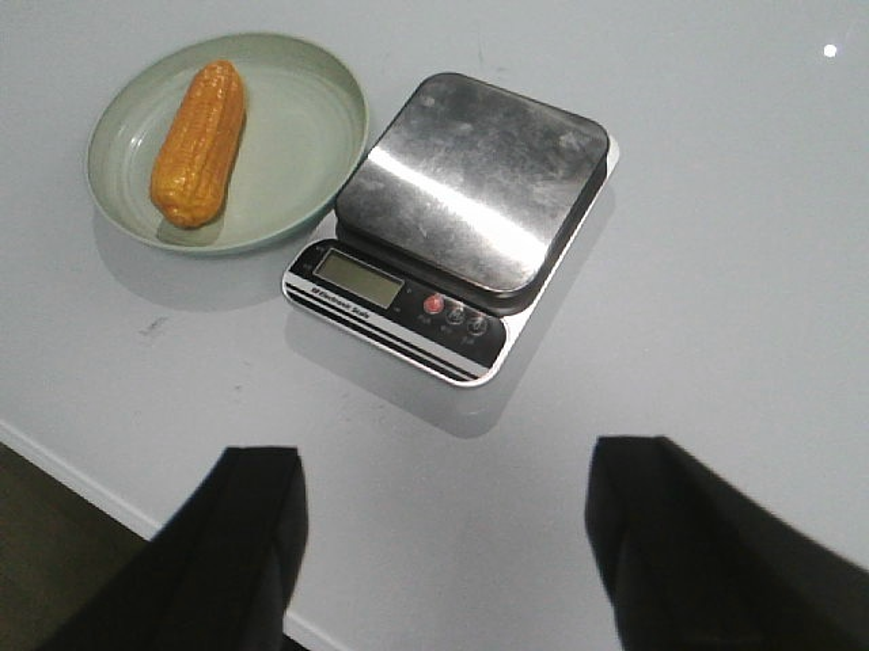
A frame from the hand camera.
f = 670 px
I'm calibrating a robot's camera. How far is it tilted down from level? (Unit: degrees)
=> roughly 62°
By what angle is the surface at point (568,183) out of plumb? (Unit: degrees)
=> roughly 89°
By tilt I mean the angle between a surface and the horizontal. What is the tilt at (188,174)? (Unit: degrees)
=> roughly 30°
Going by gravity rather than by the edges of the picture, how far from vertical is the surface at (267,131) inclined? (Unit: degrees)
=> roughly 88°
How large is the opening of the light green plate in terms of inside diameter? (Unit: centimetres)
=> roughly 18.9 cm
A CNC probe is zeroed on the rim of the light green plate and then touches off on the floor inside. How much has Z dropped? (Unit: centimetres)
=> roughly 2.2 cm
